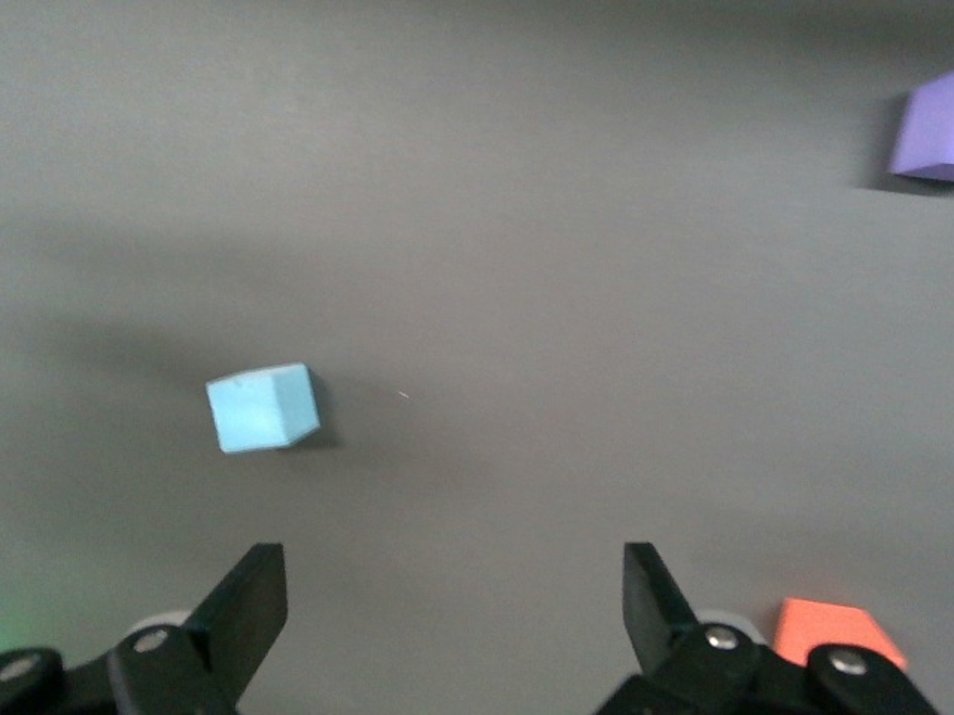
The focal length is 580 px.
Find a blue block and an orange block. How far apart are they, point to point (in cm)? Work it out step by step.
Blue block: pixel (264, 407), depth: about 46.5 cm
Orange block: pixel (838, 630), depth: about 46.2 cm
Offset across the image: about 49.8 cm
Depth offset = 46.5 - 46.2 = 0.3 cm
Distance = sqrt(offset across the image^2 + depth offset^2) = sqrt(49.8^2 + 0.3^2) = 49.8 cm
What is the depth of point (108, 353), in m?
0.546
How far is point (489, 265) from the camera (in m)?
0.478
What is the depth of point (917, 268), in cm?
43.3
